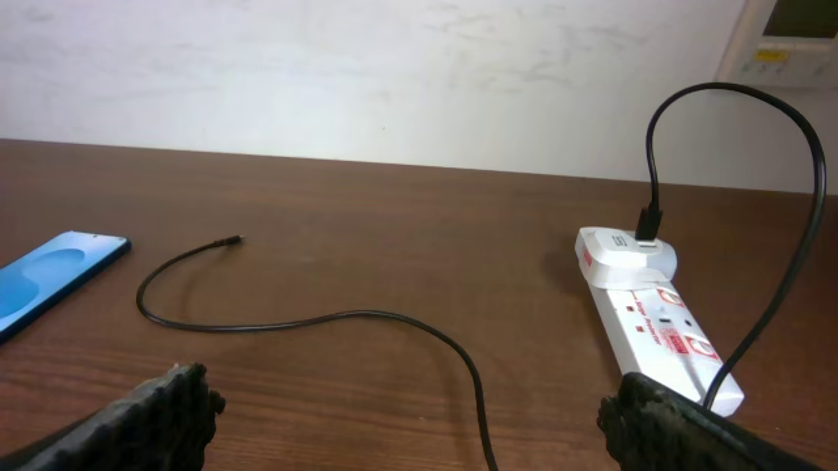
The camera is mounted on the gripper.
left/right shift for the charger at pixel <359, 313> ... Left 5 centimetres
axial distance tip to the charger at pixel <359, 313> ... 22 centimetres
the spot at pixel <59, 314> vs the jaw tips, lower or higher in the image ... Higher
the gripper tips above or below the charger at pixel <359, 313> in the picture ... Below
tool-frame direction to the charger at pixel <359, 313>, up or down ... Down
